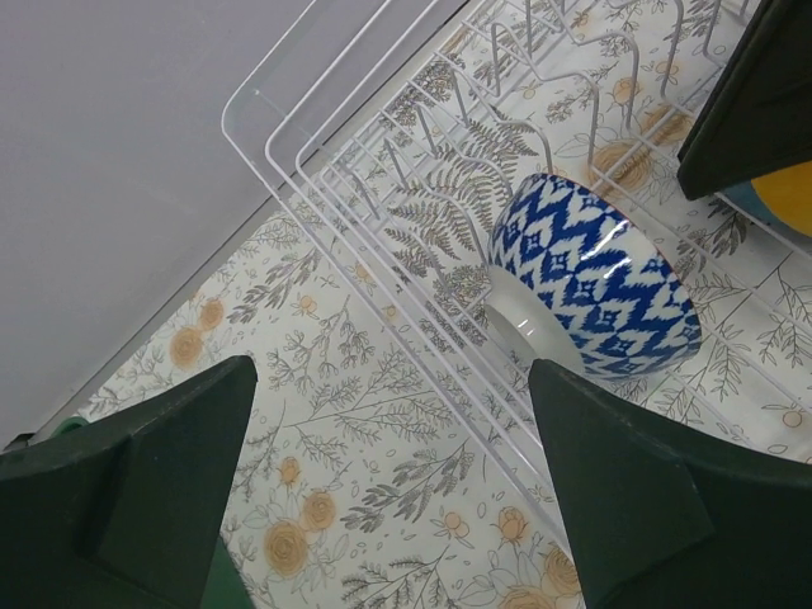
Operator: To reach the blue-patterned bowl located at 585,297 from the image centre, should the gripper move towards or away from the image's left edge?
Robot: Away from.
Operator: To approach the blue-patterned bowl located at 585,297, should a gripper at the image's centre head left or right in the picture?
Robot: Right.
